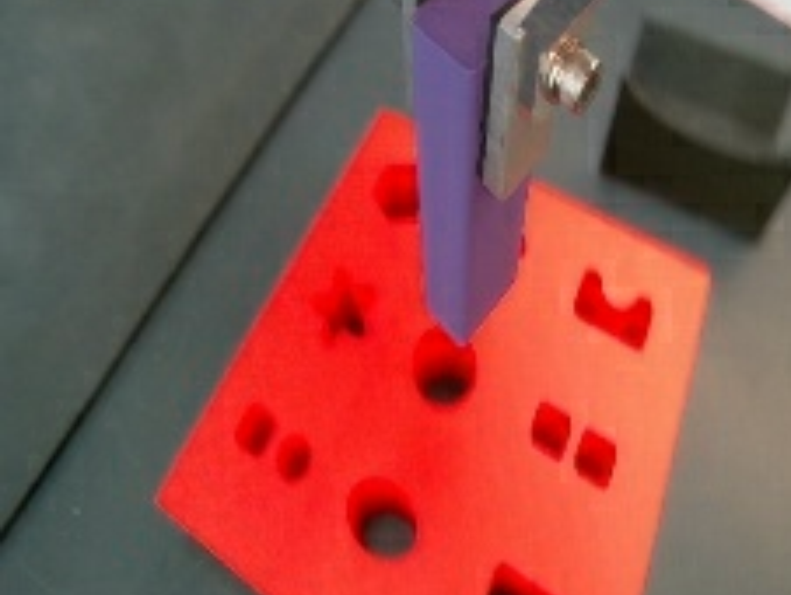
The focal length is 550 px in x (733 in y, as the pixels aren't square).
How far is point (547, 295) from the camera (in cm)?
32.0
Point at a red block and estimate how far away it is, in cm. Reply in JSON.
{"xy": [519, 470], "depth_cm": 27.8}
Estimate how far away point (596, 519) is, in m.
0.27
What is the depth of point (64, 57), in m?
0.34
